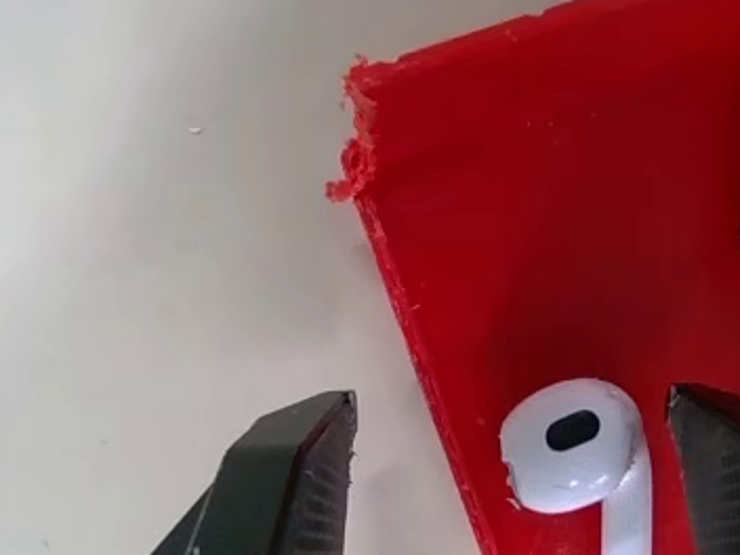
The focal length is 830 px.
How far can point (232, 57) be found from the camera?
0.122 meters

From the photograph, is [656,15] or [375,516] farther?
[375,516]

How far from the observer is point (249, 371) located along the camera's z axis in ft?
0.392

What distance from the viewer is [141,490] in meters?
0.120

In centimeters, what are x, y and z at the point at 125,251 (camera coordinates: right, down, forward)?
(-3.4, -0.3, 12.2)

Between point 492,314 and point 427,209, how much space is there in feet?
0.054

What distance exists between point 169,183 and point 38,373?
0.107ft

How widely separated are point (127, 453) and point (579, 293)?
0.067 meters

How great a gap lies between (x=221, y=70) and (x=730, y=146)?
0.235 feet

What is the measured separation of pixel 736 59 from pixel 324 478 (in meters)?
0.077

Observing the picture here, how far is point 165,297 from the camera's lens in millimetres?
121

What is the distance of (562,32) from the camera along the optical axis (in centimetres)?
8.0

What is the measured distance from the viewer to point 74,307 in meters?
0.122

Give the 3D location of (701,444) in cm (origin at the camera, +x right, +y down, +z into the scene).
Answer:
(4.0, 2.0, 9.7)

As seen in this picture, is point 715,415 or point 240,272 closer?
point 715,415

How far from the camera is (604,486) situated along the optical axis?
0.097 m

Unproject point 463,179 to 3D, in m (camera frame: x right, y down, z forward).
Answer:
(0.012, -0.013, 0.111)

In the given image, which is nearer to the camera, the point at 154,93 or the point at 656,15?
the point at 656,15

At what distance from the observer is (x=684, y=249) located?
111 millimetres

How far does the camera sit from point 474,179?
4.35 inches
